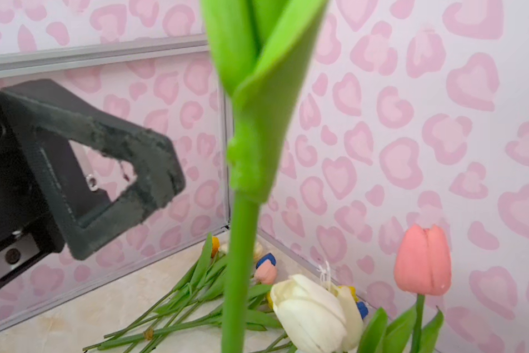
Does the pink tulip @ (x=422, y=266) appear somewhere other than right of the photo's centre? no
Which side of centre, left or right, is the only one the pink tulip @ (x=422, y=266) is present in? right
